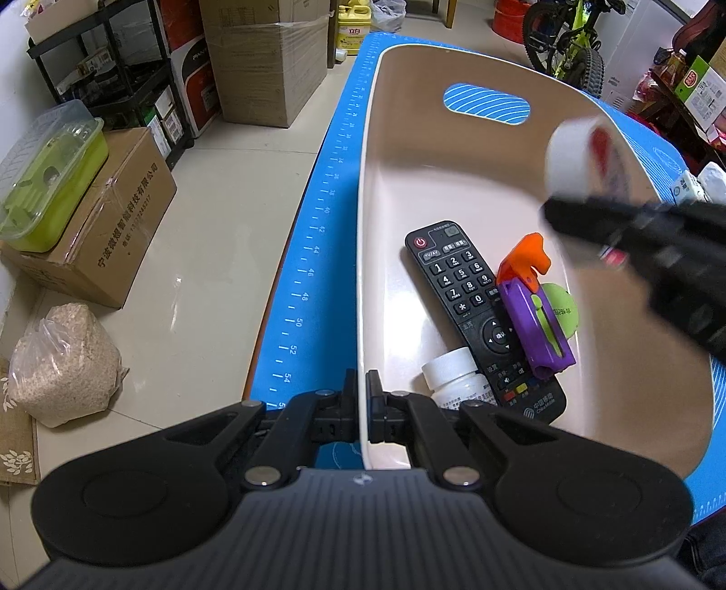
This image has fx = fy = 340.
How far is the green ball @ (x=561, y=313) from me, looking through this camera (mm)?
The camera is 219 mm from the green ball @ (x=561, y=313).

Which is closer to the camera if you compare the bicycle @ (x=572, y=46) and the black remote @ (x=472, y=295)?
Pretty sure it's the black remote.

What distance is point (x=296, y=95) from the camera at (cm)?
Its depth is about 92.7 cm.

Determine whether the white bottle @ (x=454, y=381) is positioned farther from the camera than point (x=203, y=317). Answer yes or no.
no

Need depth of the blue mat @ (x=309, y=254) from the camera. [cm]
25.0 cm.

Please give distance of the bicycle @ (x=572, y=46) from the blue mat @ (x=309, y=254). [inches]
Around 41.9 in.

